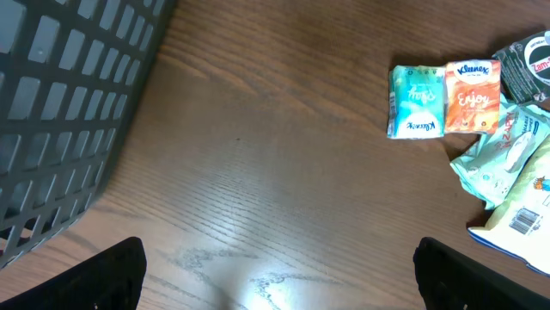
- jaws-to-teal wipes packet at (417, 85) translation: Right by 14.2 cm; up by 1.2 cm; forward by 21.4 cm
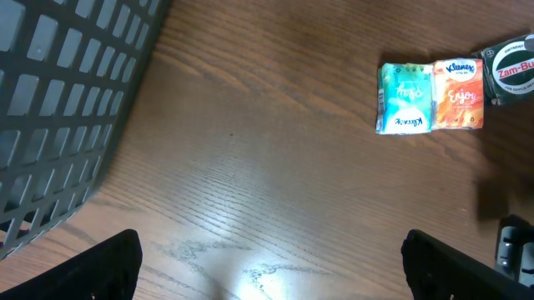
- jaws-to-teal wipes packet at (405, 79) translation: Right by 14.2 cm; up by 1.5 cm; forward by 21.5 cm
